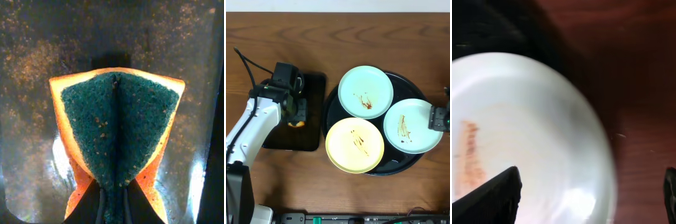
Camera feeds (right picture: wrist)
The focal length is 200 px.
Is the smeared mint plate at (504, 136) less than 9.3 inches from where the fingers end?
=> yes
